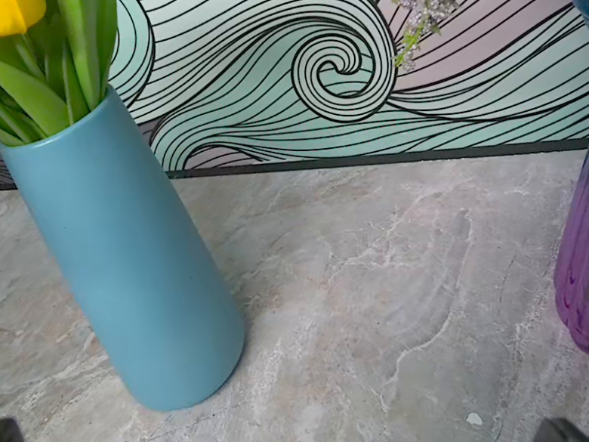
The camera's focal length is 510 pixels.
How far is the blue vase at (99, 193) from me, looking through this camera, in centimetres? 27.2
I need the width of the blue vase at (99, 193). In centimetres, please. 8.3
